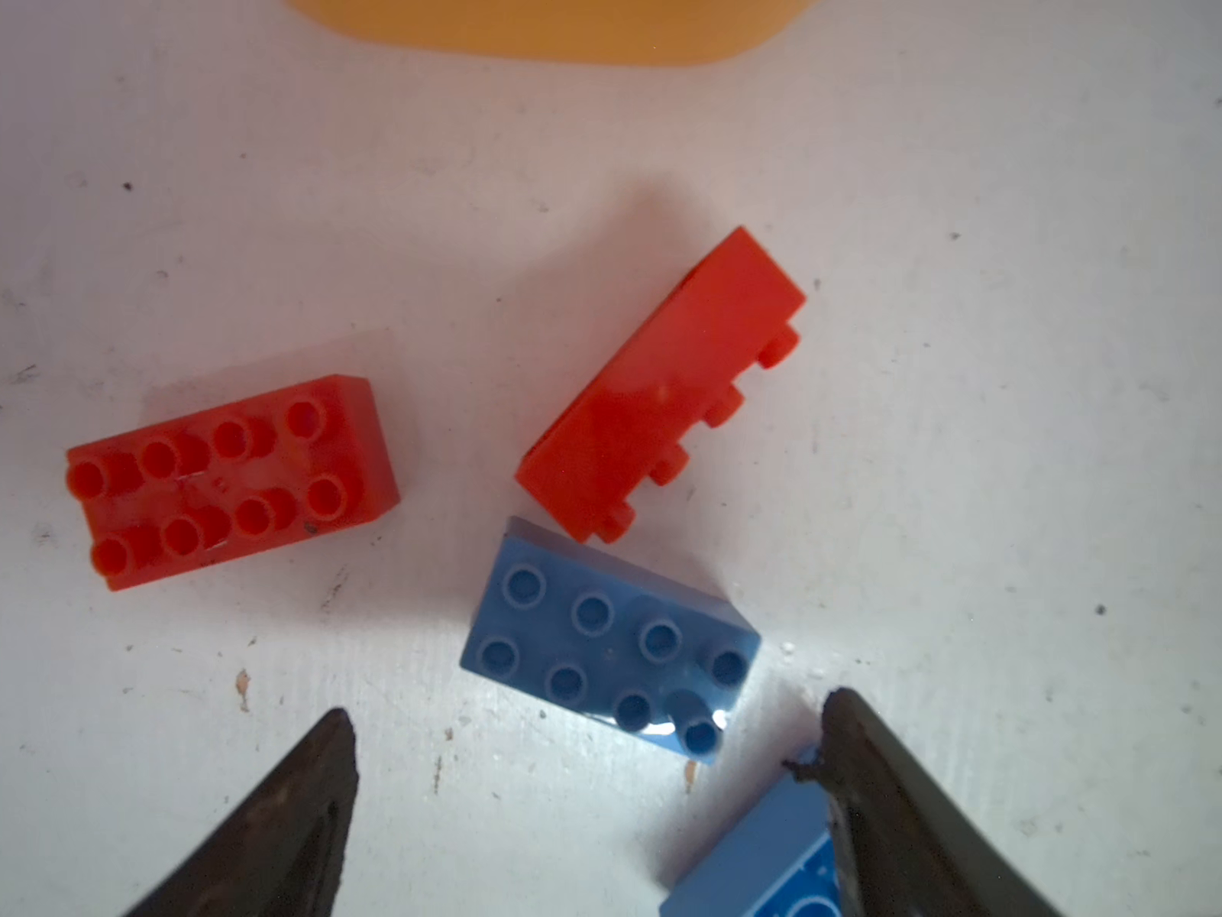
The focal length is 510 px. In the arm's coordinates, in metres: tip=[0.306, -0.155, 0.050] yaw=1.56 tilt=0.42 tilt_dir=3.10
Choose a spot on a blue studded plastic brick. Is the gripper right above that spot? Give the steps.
Blue studded plastic brick: at (603, 638)
Spot straight below the gripper: (537, 683)
Error right in the image ≈ 0.016 m
Error up in the image ≈ 0.009 m
Image right, in the arm's axes = (cos(yaw), sin(yaw)) = (cos(1.56), sin(1.56)) = (0.011, 1.000)
Image up, in the arm's axes = (-sin(yaw), cos(yaw)) = (-1.000, 0.011)
Move = error right * image right + error up * image up = 0.016 * (0.011, 1.000) + 0.009 * (-1.000, 0.011) = (-0.009, 0.016) m
New position = tip + move = (0.306, -0.155) + (-0.009, 0.016) = (0.297, -0.139) m
Length of the move = sqrt((-0.009)^2 + 0.016^2) = 0.018 m
Lined up (within 0.02 m)? 0.018 < 0.02, so yes
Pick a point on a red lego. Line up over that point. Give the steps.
Red lego: at (716, 329)
Spot straight below the gripper: (537, 683)
Error right in the image ≈ 0.035 m
Error up in the image ≈ 0.072 m
Image right, in the arm's axes = (cos(yaw), sin(yaw)) = (cos(1.56), sin(1.56)) = (0.011, 1.000)
Image up, in the arm's axes = (-sin(yaw), cos(yaw)) = (-1.000, 0.011)
Move = error right * image right + error up * image up = 0.035 * (0.011, 1.000) + 0.072 * (-1.000, 0.011) = (-0.072, 0.036) m
New position = tip + move = (0.306, -0.155) + (-0.072, 0.036) = (0.234, -0.119) m
Length of the move = sqrt((-0.072)^2 + 0.036^2) = 0.080 m
Lined up already (within 0.02 m)? 0.080 >= 0.02, so no
